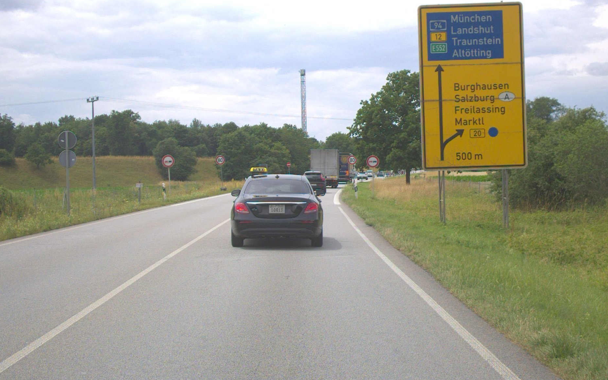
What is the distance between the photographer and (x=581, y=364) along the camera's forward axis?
8.45 meters

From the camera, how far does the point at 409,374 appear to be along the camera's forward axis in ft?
28.4

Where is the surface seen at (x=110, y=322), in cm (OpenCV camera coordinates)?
(-198, 134, 1141)

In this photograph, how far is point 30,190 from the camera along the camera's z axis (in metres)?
46.5

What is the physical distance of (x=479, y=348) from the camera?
978 cm

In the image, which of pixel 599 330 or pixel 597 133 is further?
pixel 597 133

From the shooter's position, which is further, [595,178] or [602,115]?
[602,115]

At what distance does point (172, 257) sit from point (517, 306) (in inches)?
365

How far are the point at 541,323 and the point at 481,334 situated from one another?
0.65 meters

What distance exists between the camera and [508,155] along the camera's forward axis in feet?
106

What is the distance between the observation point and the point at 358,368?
8.80 m

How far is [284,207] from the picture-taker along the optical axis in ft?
68.4

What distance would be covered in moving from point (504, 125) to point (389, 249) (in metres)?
11.3

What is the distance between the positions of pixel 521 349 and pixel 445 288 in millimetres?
5048

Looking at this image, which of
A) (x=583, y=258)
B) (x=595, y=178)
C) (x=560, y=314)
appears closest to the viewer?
(x=560, y=314)

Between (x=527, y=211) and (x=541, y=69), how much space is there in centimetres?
702

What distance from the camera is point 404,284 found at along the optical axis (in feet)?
50.4

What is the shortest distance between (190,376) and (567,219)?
28.0m

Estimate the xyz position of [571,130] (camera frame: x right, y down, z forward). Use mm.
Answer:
(9677, -2139, 40453)

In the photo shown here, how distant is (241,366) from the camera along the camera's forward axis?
29.1ft

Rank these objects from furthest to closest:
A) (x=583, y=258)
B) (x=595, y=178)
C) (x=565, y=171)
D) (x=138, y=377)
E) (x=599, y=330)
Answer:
(x=565, y=171)
(x=595, y=178)
(x=583, y=258)
(x=599, y=330)
(x=138, y=377)

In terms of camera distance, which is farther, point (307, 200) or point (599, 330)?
point (307, 200)

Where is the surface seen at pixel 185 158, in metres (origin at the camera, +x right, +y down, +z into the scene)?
(-7.09, -1.86, 66.81)
